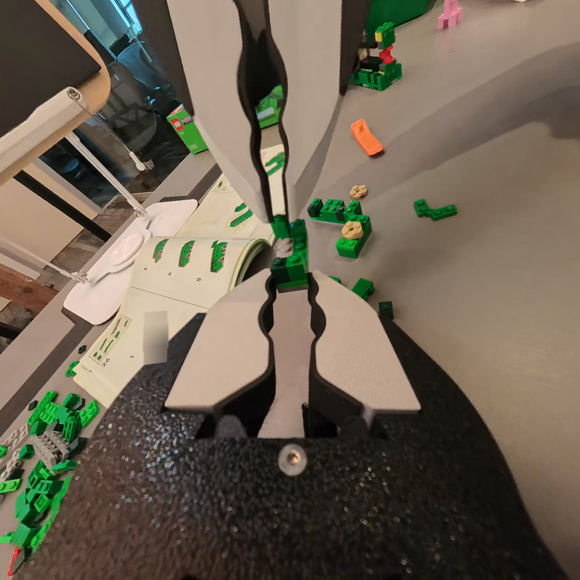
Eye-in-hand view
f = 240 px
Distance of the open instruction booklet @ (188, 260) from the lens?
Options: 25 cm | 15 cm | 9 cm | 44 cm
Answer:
25 cm
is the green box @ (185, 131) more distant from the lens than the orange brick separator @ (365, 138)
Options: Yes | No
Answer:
Yes
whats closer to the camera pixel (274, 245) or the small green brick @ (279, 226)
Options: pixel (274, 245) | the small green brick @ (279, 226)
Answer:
the small green brick @ (279, 226)
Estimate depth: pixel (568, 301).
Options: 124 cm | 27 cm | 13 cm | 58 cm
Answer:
13 cm
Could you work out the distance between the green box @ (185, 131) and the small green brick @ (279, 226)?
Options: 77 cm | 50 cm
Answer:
50 cm
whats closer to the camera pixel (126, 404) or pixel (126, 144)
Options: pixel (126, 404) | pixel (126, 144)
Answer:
pixel (126, 404)
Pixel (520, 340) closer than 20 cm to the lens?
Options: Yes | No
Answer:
Yes
